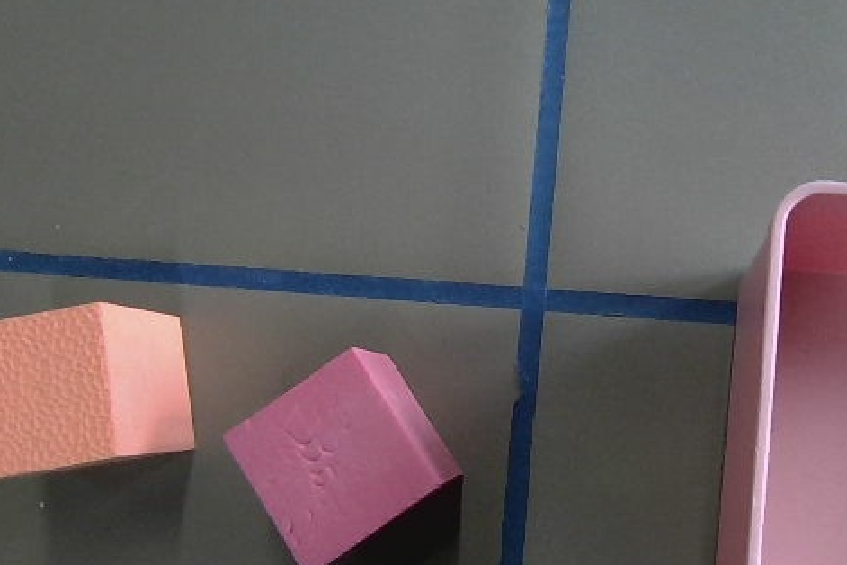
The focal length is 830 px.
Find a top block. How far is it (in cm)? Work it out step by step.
Pixel: (72, 387)
Edges: (64, 310), (84, 462)
Size in the image = sqrt((84 - 64)**2 + (462 - 310)**2) = 153 px
True size ~ 5.8 cm
Depth = focal length * true size / size in the image = 830 * 5.8 / 153 = 31.5 cm
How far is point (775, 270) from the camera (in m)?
0.254
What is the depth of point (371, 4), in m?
0.381
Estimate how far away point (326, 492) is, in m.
0.305
